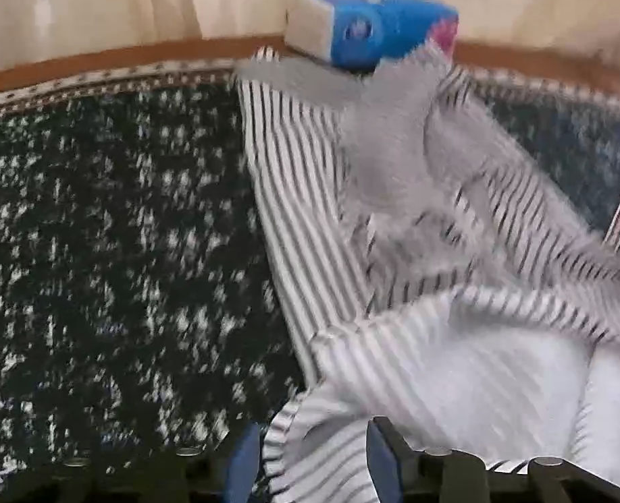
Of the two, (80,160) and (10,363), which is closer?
(10,363)

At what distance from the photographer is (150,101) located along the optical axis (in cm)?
34.1

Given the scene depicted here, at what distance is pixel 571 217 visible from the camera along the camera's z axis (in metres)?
0.300

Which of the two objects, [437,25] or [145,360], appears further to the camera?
[437,25]

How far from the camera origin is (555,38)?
20.07 inches

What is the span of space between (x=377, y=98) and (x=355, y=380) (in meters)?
0.217

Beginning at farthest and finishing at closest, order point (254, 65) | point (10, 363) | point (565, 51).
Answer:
point (565, 51) > point (254, 65) > point (10, 363)

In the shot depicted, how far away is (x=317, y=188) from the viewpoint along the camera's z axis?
0.283 meters

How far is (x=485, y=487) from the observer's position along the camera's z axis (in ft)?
0.270

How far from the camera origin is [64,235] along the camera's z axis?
0.249 metres

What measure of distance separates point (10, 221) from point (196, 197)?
0.111 metres

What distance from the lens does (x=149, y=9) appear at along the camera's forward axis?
382 mm

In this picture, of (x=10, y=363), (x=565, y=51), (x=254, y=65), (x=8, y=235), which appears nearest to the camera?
(x=10, y=363)

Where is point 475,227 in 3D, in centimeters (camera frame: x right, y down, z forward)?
(9.1, -1.5, 26.9)

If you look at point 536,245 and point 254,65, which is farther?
point 254,65

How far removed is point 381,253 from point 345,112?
0.128m

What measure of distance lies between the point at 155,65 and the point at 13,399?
28.9cm

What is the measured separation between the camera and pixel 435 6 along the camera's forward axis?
0.380m

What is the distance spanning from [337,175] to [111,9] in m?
0.257

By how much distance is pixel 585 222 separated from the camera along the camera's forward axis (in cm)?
30.7

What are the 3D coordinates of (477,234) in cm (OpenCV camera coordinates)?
(9.1, -1.1, 26.5)

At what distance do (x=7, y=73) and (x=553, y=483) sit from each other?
1.539 ft

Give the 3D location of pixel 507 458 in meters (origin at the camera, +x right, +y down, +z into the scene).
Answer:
(0.081, 0.082, 0.181)
